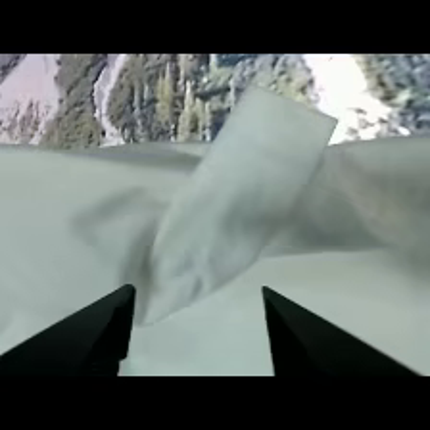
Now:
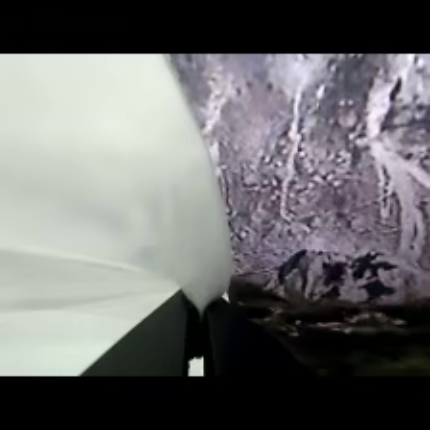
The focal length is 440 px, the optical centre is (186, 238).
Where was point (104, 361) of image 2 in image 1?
on the gripper
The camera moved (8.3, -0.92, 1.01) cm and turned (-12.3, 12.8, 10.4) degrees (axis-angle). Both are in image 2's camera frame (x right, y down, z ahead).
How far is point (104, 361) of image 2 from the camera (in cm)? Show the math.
In image 1: it moves with the camera, so can't triangulate
Estimated depth ≈ 13.6 cm
